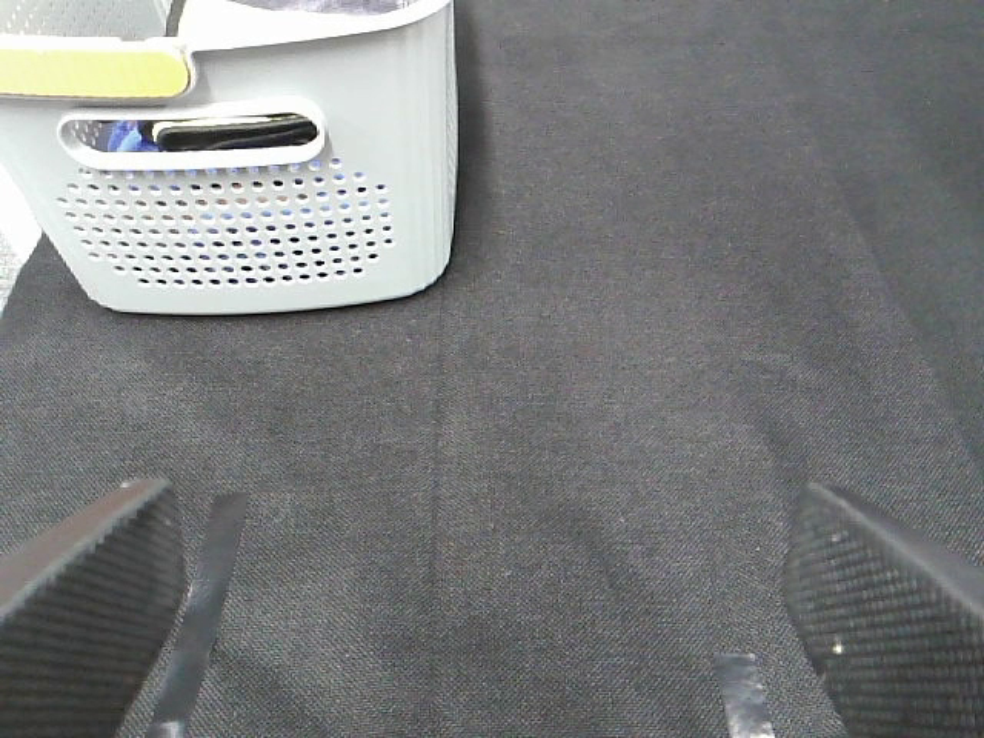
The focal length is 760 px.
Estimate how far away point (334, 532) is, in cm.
37.4
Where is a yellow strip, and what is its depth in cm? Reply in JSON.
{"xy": [94, 69], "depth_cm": 32.3}
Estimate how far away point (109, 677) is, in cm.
9.5
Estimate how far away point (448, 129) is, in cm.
41.3
